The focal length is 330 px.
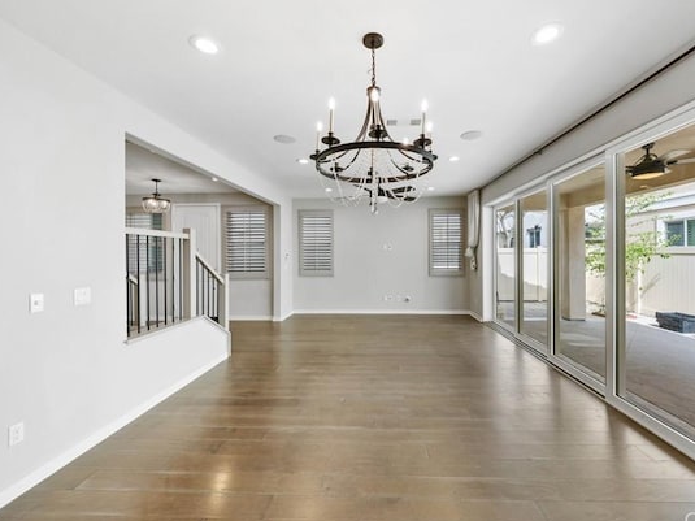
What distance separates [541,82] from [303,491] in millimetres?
3328

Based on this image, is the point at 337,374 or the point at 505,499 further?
the point at 337,374

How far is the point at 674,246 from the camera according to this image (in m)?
2.35

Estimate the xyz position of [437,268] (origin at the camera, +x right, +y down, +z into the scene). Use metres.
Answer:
(2.13, 0.17, 7.53)

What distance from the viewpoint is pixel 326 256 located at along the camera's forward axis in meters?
7.79

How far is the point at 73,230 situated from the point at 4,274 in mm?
500

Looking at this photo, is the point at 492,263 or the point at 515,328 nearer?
the point at 515,328

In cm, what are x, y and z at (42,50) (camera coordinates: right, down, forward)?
(-194, -135, 218)

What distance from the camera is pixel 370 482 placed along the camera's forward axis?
2.00m

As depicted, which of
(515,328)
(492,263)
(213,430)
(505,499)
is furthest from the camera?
(492,263)

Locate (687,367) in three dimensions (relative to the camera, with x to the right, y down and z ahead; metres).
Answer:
(2.96, 0.92, 2.67)

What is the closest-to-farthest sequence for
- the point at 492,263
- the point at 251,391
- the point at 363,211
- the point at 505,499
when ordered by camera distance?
the point at 505,499 < the point at 251,391 < the point at 492,263 < the point at 363,211

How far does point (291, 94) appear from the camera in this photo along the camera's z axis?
9.02ft

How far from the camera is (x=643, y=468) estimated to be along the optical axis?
2.01 metres

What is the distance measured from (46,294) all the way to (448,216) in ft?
22.7

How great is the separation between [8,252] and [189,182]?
15.1 ft

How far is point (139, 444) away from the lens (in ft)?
8.27

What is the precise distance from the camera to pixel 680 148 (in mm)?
2328

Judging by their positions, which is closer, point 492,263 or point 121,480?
point 121,480

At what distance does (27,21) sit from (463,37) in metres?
2.56

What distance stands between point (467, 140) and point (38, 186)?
3.88m

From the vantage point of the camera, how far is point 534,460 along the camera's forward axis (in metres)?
2.15

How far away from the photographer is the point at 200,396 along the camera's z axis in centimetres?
333
